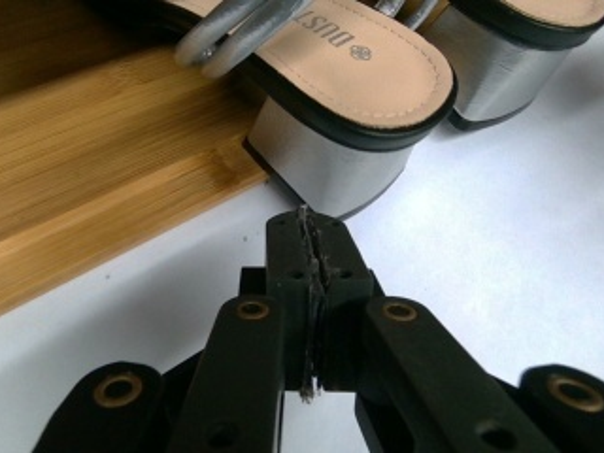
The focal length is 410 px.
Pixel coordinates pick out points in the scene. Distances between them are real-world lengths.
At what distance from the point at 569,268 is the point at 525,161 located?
0.181 ft

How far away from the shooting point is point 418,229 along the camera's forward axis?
17.9 cm

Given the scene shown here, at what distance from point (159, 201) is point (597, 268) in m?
0.191

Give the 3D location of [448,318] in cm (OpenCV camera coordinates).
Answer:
(5.7, 3.6, 16.6)

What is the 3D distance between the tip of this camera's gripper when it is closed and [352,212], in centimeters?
4.9

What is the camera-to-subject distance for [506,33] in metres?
0.159

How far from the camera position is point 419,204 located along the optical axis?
0.184 meters

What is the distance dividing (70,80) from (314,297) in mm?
146

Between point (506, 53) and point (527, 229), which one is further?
point (527, 229)

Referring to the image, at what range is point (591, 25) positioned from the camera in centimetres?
15.9

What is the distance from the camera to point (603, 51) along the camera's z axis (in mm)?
261

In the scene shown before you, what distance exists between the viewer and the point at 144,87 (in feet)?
0.547

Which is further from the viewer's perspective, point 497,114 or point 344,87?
point 497,114

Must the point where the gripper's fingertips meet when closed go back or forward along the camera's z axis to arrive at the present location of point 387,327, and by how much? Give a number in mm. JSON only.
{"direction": "back", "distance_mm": 46}

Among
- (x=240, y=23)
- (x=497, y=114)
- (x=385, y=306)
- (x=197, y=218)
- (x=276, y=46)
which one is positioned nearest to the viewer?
(x=385, y=306)

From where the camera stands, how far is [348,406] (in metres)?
0.143

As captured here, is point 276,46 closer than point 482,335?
Yes

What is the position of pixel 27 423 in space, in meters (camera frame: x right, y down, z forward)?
(-0.084, 0.060, 0.117)

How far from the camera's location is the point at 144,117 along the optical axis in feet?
0.530

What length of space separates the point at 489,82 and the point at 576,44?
0.030 m

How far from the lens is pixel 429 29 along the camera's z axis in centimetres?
18.1

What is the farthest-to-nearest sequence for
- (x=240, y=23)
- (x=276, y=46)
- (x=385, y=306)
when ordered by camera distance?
(x=276, y=46)
(x=240, y=23)
(x=385, y=306)

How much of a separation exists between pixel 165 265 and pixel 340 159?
2.89 inches

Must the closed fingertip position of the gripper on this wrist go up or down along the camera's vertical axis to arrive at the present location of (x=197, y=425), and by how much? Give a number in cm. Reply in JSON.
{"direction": "down", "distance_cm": 1.7}

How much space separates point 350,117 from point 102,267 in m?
0.099

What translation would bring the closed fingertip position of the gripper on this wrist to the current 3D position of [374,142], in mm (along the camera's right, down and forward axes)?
(19, -30, 3)

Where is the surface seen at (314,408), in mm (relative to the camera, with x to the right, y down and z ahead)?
(4, 62, 140)
